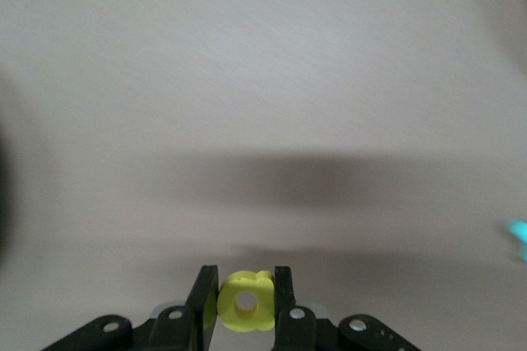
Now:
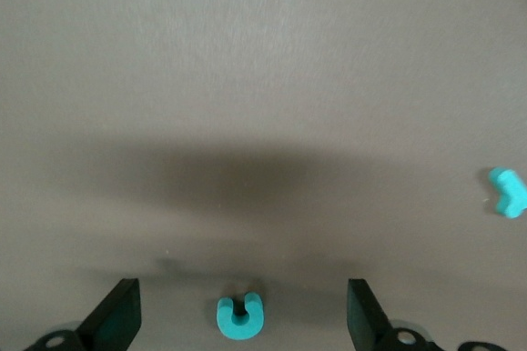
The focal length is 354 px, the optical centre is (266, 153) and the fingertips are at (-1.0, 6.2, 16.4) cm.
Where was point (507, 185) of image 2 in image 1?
[526, 237]
